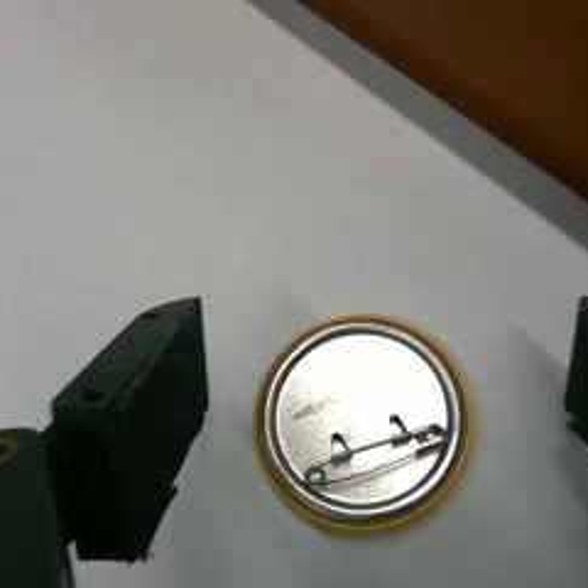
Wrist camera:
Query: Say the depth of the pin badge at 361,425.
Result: 4 inches
